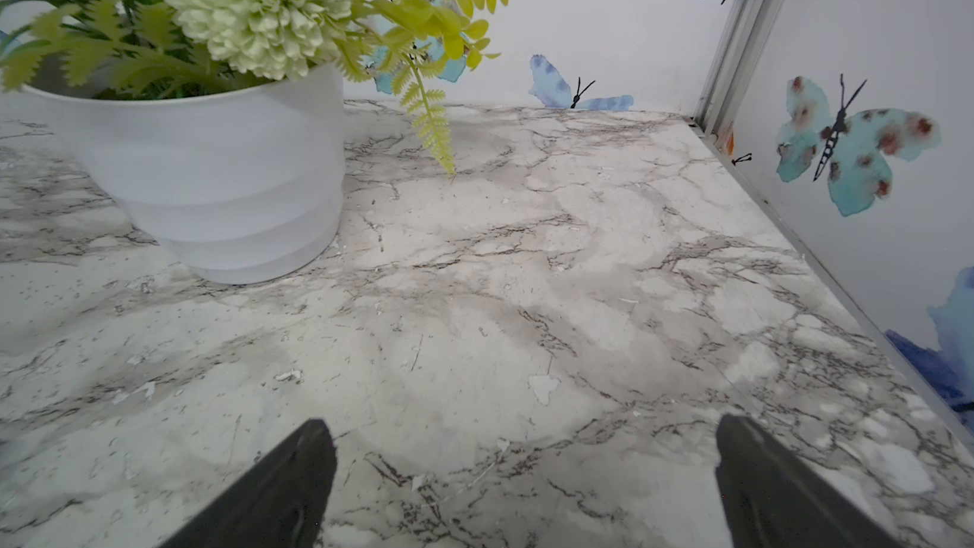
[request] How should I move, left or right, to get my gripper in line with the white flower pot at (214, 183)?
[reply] left
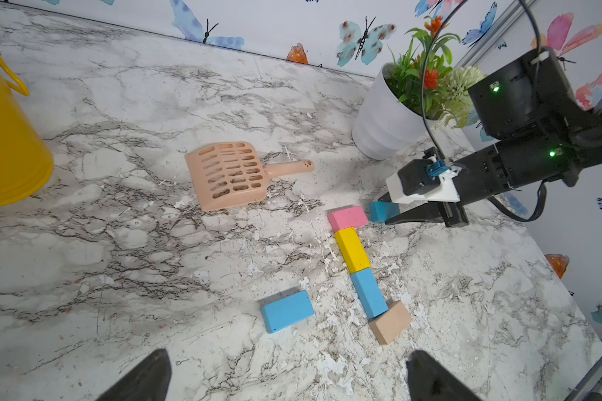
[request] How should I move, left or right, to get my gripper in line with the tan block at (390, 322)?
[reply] right
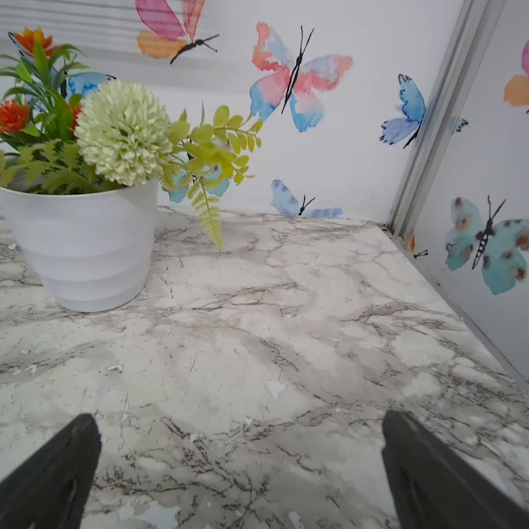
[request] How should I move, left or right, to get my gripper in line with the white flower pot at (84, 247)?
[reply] left
